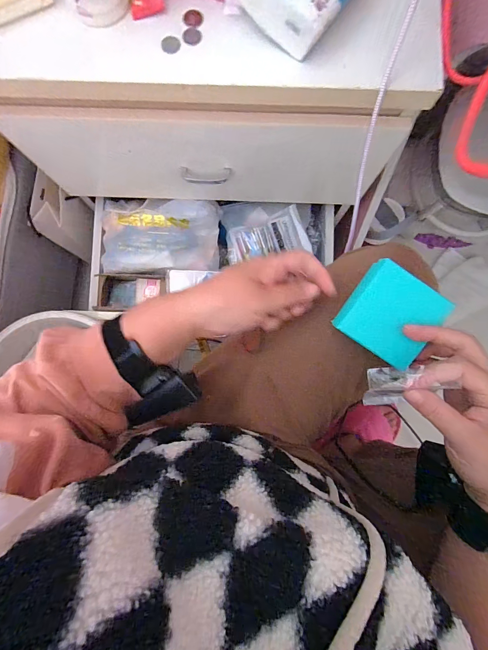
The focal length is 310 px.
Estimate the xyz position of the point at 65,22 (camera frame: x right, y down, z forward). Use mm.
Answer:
(-181, -307, 316)

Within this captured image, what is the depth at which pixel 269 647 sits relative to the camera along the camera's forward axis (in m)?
0.149

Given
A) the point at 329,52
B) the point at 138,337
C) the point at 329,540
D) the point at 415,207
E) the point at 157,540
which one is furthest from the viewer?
the point at 415,207

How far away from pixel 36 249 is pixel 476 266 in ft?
3.200

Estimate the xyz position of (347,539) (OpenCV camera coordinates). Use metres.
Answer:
(0.061, 0.125, 0.182)

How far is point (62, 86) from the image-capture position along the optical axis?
1.009ft

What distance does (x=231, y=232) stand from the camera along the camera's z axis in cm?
58.1

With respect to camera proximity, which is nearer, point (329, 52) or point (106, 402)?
point (106, 402)

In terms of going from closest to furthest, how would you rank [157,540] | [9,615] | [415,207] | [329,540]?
[9,615] < [157,540] < [329,540] < [415,207]

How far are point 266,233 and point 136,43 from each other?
31.4 centimetres

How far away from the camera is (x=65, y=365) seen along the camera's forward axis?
258 mm

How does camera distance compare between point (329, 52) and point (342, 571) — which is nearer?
point (342, 571)

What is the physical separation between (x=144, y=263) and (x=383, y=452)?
22.41 inches

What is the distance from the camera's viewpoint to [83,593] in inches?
4.23

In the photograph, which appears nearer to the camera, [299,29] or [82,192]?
[299,29]

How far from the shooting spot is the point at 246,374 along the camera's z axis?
345 mm

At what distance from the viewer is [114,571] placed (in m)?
0.118

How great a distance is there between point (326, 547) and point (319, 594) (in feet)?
0.070

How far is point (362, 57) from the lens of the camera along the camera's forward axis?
0.300m

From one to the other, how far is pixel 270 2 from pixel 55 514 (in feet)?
1.327

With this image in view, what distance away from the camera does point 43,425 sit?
20.8cm

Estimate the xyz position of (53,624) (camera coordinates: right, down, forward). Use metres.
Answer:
(-0.060, 0.095, 0.099)

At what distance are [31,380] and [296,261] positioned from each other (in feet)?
0.835
